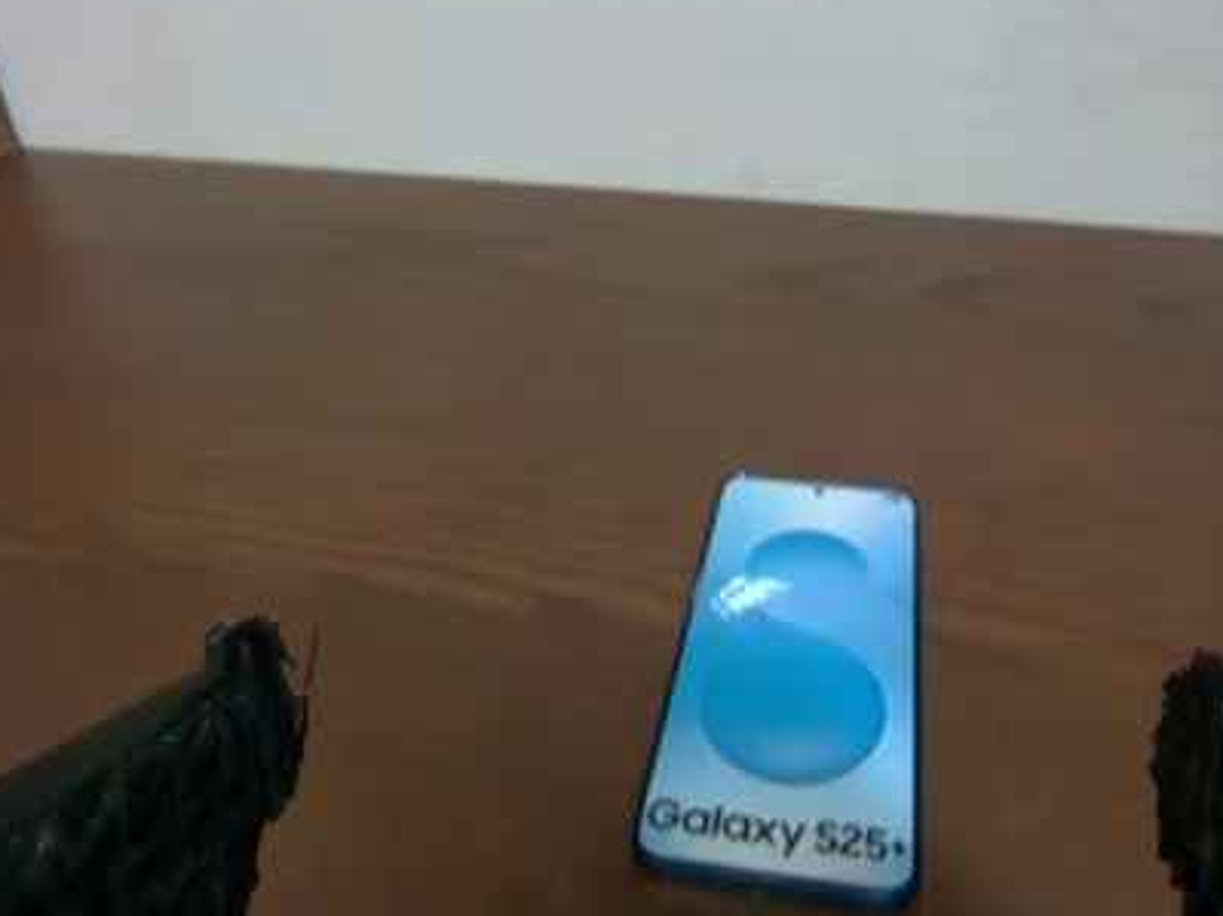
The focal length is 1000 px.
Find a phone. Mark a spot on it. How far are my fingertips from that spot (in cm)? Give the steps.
Where the fingertips would meet: at (717, 718), depth ≈ 9.5 cm
Phone: at (777, 804), depth ≈ 26.3 cm
Ahead = object depth − fingertip depth = 26.3 − 9.5 = 16.8 cm
Right of the fingertips ≈ 1.4 cm
Down from the fingertips ≈ 8.2 cm
Straight-line distance = √(ahead² + right² + down²) = √(16.8² + 1.4² + 8.2²) = 18.7 cm
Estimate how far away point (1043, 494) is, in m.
0.39
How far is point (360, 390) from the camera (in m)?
0.43
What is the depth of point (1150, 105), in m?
0.56
